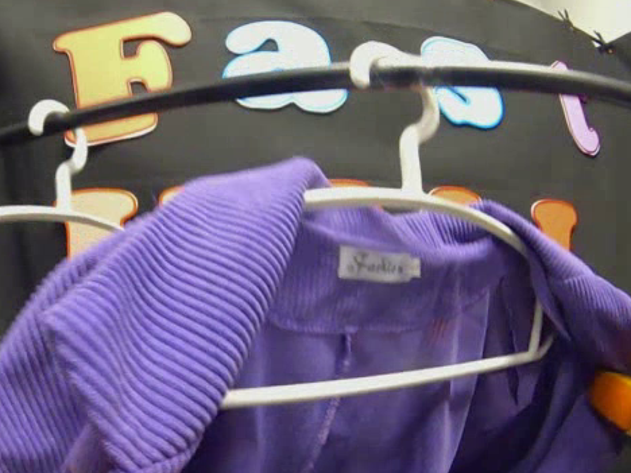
Find a purple jacket. Give the pixel, then the depth in meters.
<382, 438>, 0.243 m
Find the distance between point <252, 128> and the camera. Use meters. Number only.
0.780
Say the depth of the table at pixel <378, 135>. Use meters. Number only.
no table visible
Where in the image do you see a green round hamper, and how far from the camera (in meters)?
no green round hamper visible
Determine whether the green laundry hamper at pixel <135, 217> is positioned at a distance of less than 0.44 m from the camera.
green laundry hamper not visible
